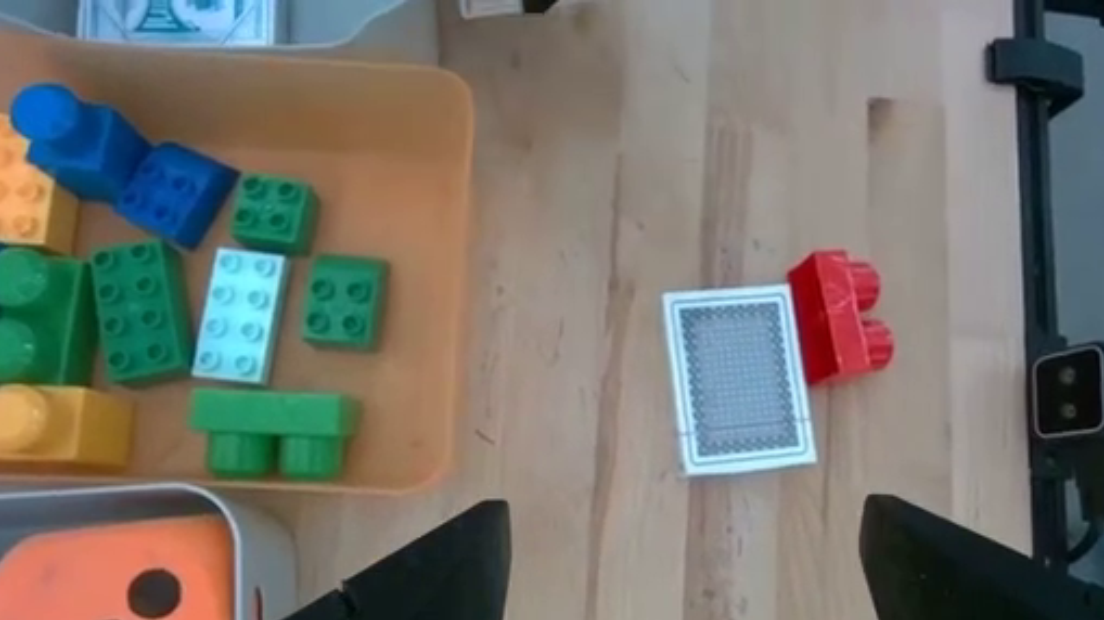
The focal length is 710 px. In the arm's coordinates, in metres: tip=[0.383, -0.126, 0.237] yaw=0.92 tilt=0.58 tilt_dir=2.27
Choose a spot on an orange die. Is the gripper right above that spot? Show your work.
Orange die: pixel (105, 608)
Going straight down, the gripper lands at: (569, 544)
Gap right in the picture ≈ -0.164 m
Gap up in the picture ≈ -0.023 m
Picture right, in the arm's axes = (cos(yaw), sin(yaw)) = (cos(0.92), sin(0.92)) = (0.606, 0.796)
Picture up, in the arm's axes = (-sin(yaw), cos(yaw)) = (-0.796, 0.606)
Move = gap right × picture right + gap up × picture up = -0.164 × (0.606, 0.796) + (-0.023) × (-0.796, 0.606) = (-0.081, -0.144) m
New position = tip + move = (0.383, -0.126) + (-0.081, -0.144) = (0.302, -0.270) m
Length of the move = √((-0.081)² + (-0.144)²) = 0.165 m
Lined up (within 0.02 m)? 0.165 ≥ 0.02, so no
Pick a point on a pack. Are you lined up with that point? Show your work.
Pack: pixel (738, 380)
Going straight down, the gripper lands at: (569, 544)
Gap right in the picture ≈ 0.080 m
Gap up in the picture ≈ 0.078 m
Picture right, in the arm's axes = (cos(yaw), sin(yaw)) = (cos(0.92), sin(0.92)) = (0.606, 0.796)
Picture up, in the arm's axes = (-sin(yaw), cos(yaw)) = (-0.796, 0.606)
Move = gap right × picture right + gap up × picture up = 0.080 × (0.606, 0.796) + 0.078 × (-0.796, 0.606) = (-0.014, 0.111) m
New position = tip + move = (0.383, -0.126) + (-0.014, 0.111) = (0.369, -0.015) m
Length of the move = √((-0.014)² + 0.111²) = 0.112 m
Lined up (within 0.02 m)? 0.112 ≥ 0.02, so no
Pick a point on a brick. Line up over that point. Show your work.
Brick: pixel (842, 315)
Going straight down, the gripper lands at: (569, 544)
Gap right in the picture ≈ 0.128 m
Gap up in the picture ≈ 0.108 m
Picture right, in the arm's axes = (cos(yaw), sin(yaw)) = (cos(0.92), sin(0.92)) = (0.606, 0.796)
Picture up, in the arm's axes = (-sin(yaw), cos(yaw)) = (-0.796, 0.606)
Move = gap right × picture right + gap up × picture up = 0.128 × (0.606, 0.796) + 0.108 × (-0.796, 0.606) = (-0.008, 0.167) m
New position = tip + move = (0.383, -0.126) + (-0.008, 0.167) = (0.375, 0.041) m
Length of the move = √((-0.008)² + 0.167²) = 0.167 m
Lined up to begin with (within 0.02 m)? 0.167 ≥ 0.02, so no
